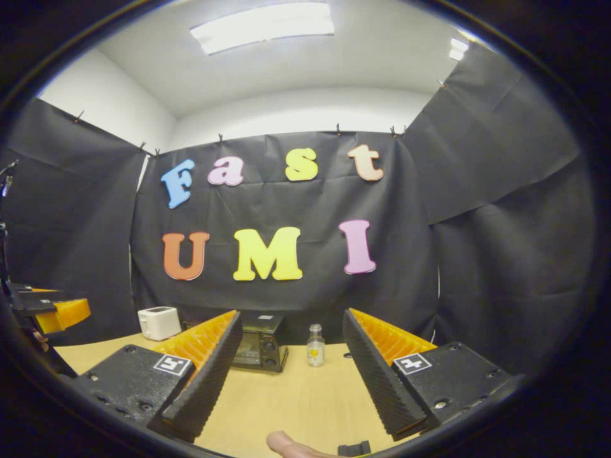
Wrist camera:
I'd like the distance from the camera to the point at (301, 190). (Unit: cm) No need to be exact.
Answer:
110 centimeters or so.
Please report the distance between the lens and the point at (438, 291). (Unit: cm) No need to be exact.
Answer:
87 centimeters from the camera.
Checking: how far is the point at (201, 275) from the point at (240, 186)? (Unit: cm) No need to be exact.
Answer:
Roughly 61 centimeters in a straight line.
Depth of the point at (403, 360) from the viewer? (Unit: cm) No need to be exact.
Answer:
The camera is 7 centimeters from the point at (403, 360).
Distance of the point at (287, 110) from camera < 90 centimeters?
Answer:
No
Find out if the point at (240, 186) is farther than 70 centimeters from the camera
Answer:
Yes
